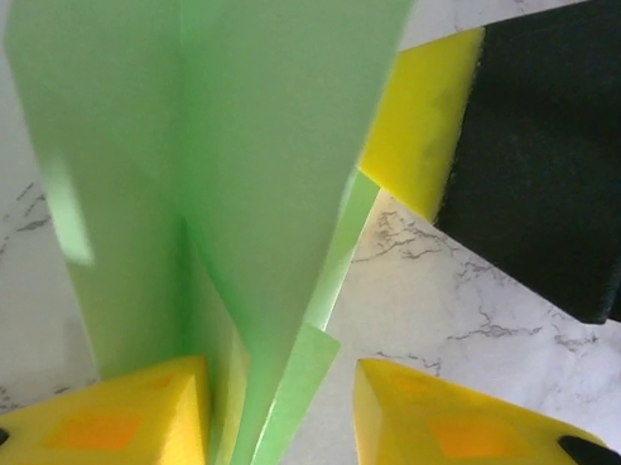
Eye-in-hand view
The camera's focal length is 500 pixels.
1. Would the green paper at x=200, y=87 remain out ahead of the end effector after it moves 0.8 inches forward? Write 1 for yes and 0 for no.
1
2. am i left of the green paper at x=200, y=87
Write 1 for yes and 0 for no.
0
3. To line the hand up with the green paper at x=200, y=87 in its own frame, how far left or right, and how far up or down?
left 0.7 inches; up 1.9 inches
